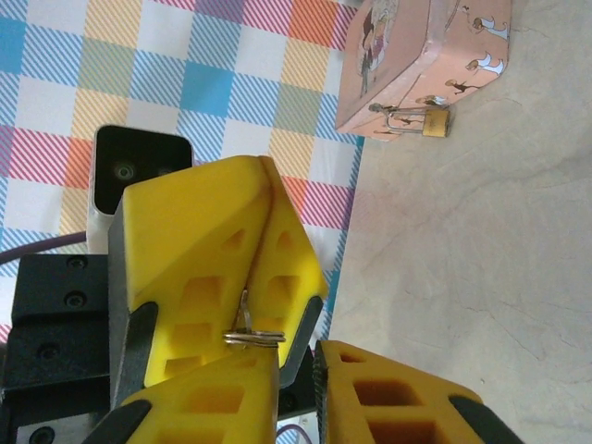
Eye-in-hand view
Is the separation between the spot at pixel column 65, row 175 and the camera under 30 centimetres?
no
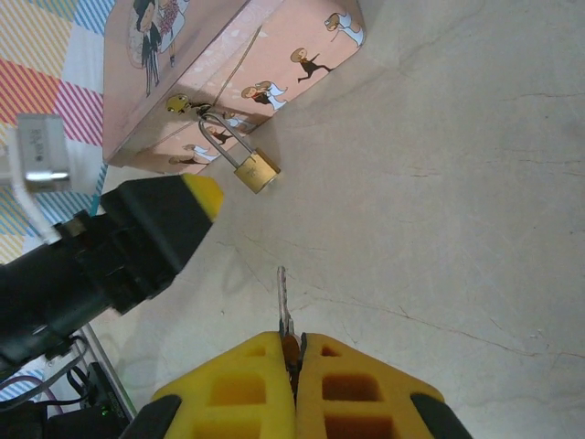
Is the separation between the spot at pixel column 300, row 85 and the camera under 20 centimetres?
no
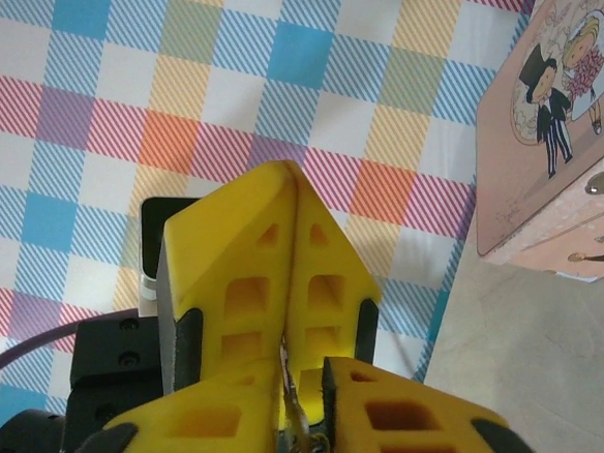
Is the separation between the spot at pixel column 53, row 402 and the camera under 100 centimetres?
yes
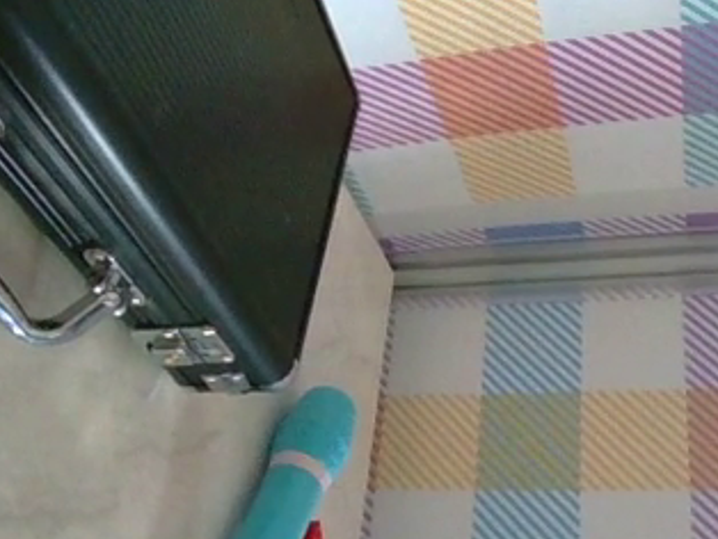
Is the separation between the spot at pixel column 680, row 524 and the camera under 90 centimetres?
yes
